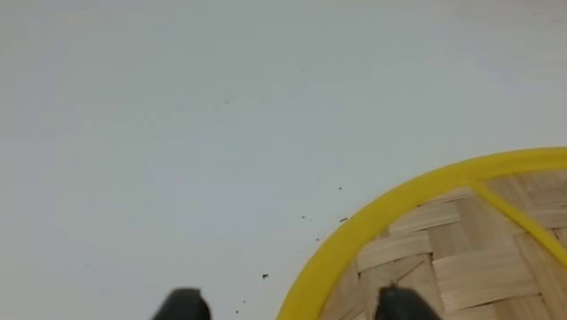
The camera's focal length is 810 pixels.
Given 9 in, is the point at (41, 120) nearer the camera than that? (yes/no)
no
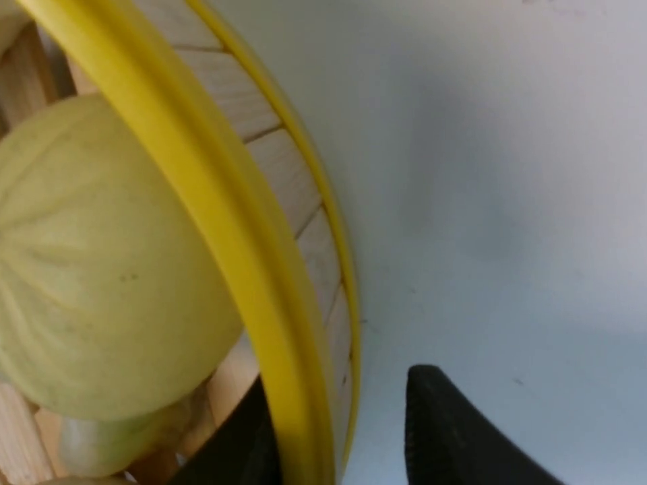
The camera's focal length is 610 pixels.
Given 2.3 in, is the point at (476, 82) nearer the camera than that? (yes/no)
no
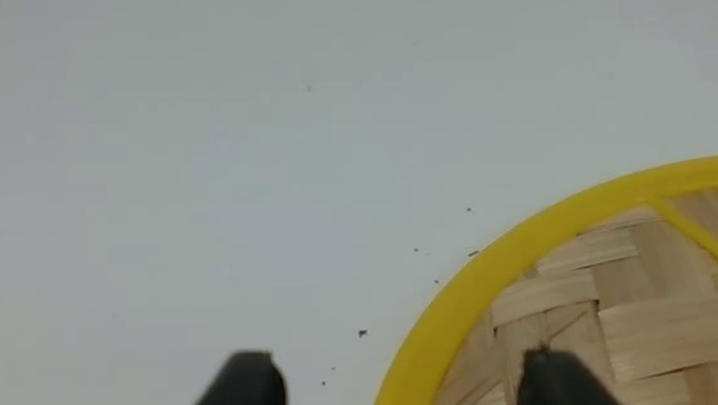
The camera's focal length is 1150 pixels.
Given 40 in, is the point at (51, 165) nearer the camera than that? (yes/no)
yes
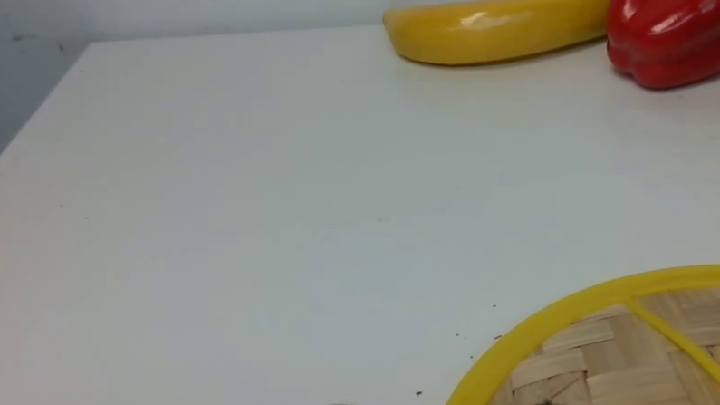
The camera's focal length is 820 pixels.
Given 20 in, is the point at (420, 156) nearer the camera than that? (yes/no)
yes
